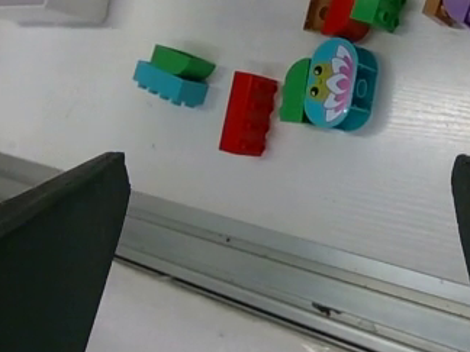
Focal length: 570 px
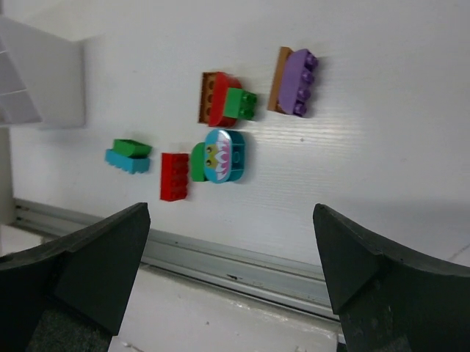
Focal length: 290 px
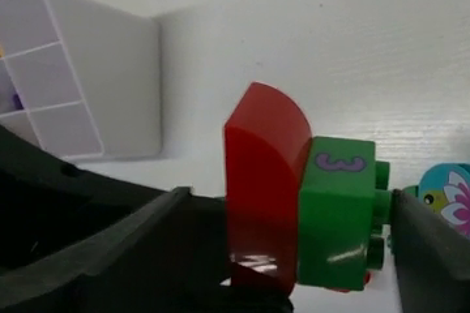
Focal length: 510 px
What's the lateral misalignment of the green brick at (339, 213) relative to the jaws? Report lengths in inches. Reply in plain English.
That's 0.5 in right.
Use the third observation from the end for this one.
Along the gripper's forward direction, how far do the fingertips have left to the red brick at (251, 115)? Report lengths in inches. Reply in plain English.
I'd say 7.4 in.
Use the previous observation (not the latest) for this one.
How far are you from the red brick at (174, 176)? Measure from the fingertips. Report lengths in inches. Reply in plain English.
Roughly 9.4 in.
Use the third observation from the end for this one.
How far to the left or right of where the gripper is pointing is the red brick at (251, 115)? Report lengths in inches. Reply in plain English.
About 1.6 in left, I think.
